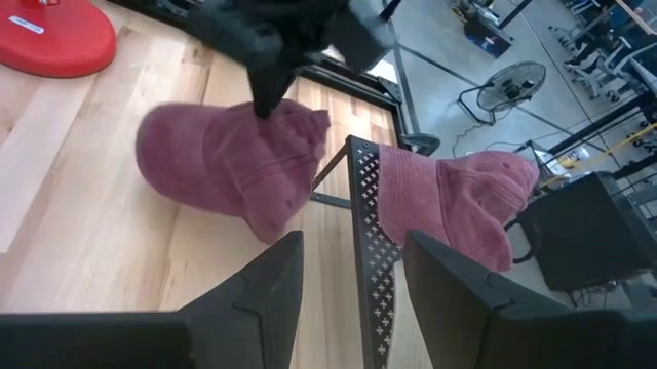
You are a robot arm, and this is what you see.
> What's the camera's distance to the spot at x=495, y=71?
379.8 cm from the camera.
> What's the camera's distance to the spot at x=509, y=46?
391.3 cm from the camera.
> What's the camera's distance to the spot at x=129, y=98?
45.3 cm from the camera.
> What's the camera's distance to the spot at x=293, y=252?
8.4 cm from the camera.
> What's the camera's distance to the spot at x=472, y=320?
6.7 cm from the camera.
> What's the camera's distance to the spot at x=433, y=44?
336.0 cm from the camera.
